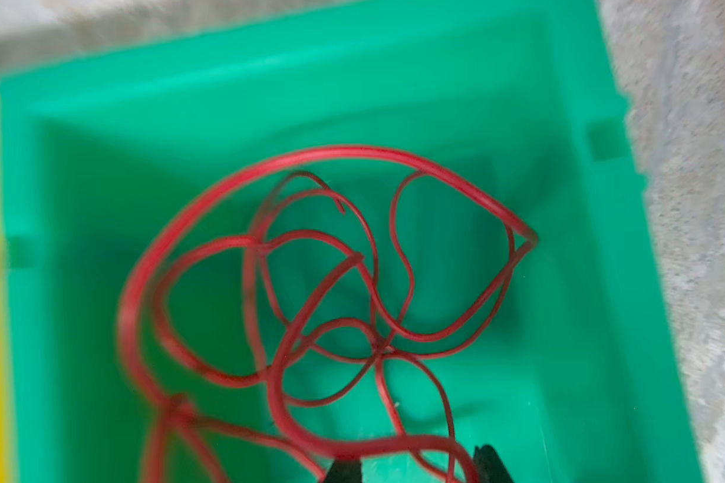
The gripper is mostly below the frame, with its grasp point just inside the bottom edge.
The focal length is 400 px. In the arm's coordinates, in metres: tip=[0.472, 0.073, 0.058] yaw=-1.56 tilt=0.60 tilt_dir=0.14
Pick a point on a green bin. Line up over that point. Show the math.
Green bin: pixel (298, 46)
Going straight down, the gripper lands at: (421, 410)
Offset right in the picture ≈ -0.018 m
Offset up in the picture ≈ 0.083 m
Picture right, in the arm's axes = (cos(yaw), sin(yaw)) = (cos(-1.56), sin(-1.56)) = (0.011, -1.000)
Picture up, in the arm's axes = (-sin(yaw), cos(yaw)) = (1.000, 0.011)
Move = offset right * picture right + offset up * picture up = -0.018 * (0.011, -1.000) + 0.083 * (1.000, 0.011) = (0.083, 0.019) m
Goal = tip + move = (0.472, 0.073) + (0.083, 0.019) = (0.555, 0.092) m
Length of the move = sqrt(0.083^2 + 0.019^2) = 0.085 m
Lined up before the move (within 0.02 m)? 0.085 >= 0.02, so no
